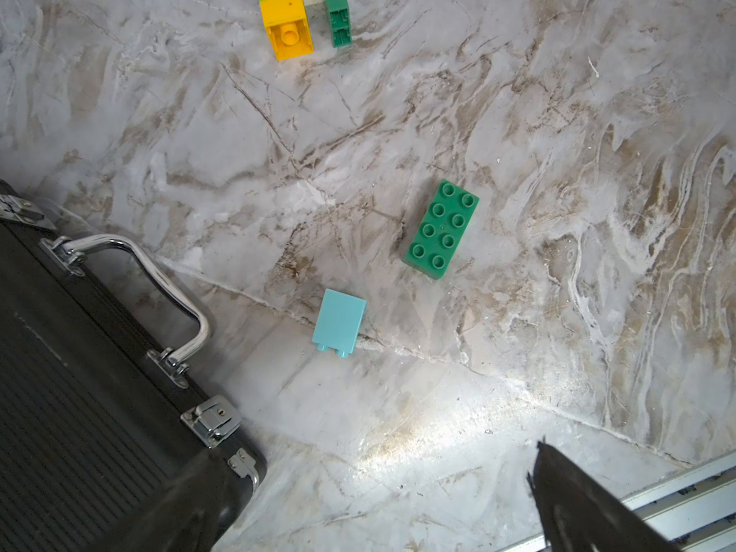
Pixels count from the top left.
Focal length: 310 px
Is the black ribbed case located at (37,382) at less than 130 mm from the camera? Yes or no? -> no
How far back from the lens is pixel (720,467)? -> 226 mm
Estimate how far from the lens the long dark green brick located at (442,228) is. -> 230 mm
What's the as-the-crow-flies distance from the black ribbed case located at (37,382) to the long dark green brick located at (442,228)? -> 263 mm
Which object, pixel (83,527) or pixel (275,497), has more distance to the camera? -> pixel (275,497)
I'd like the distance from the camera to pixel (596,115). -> 257 mm
